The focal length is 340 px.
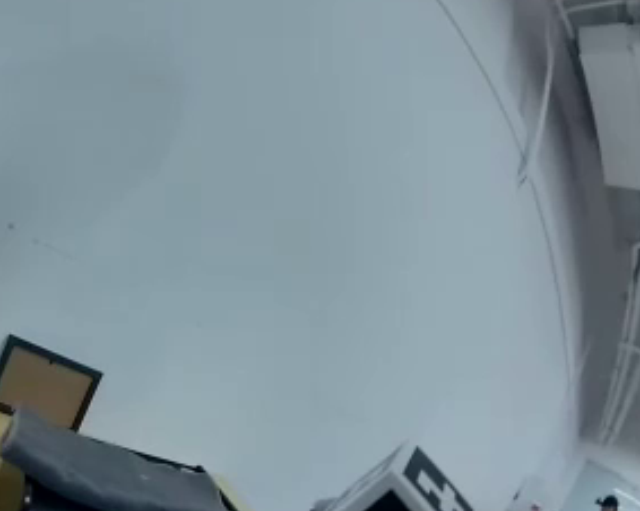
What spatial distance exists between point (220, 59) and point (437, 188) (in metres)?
0.607

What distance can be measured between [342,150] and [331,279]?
24.9 cm

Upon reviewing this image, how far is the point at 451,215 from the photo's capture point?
99.3 cm

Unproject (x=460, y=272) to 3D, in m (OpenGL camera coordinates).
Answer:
(0.392, -0.034, -1.032)

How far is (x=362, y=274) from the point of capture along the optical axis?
748 millimetres

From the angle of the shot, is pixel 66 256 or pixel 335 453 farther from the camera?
pixel 335 453

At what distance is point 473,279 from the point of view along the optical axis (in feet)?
3.590

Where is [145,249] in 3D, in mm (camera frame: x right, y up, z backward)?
(-238, 18, -449)

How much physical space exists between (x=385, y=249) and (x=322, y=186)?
8.39 inches

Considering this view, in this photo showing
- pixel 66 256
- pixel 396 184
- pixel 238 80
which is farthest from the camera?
pixel 396 184

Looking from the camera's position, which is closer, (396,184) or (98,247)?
(98,247)

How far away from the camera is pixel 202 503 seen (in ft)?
0.854

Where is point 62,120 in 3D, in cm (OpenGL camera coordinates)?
(-31.5, 20.7, -37.9)

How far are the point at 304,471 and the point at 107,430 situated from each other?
45.0 centimetres

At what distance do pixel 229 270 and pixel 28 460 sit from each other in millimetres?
418

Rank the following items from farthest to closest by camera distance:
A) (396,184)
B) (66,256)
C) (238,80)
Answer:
(396,184)
(238,80)
(66,256)

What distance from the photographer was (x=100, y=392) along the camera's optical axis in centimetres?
38.6

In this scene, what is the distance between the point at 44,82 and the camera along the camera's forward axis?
36.3 cm

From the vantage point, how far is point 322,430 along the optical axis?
0.685 m

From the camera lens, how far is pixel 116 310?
0.413m

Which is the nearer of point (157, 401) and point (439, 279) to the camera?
point (157, 401)

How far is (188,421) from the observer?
480 millimetres

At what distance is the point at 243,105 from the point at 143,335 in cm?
40.6
